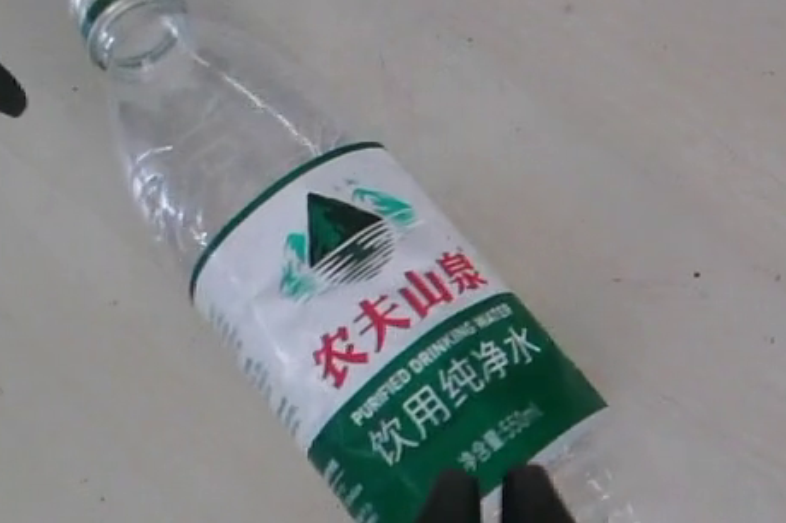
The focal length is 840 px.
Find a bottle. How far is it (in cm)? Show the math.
Location: (385, 342)
Edges: (249, 377), (442, 216)
Apparent span = sqrt((442 - 249)^2 + (377 - 216)^2) = 251 px
Actual span: about 6.2 cm
Distance from the camera = focal length * actual span / apparent span = 840 * 6.2 / 251 = 20.7 cm
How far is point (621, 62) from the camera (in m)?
0.253
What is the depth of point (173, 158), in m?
0.242
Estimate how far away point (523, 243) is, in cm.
25.2
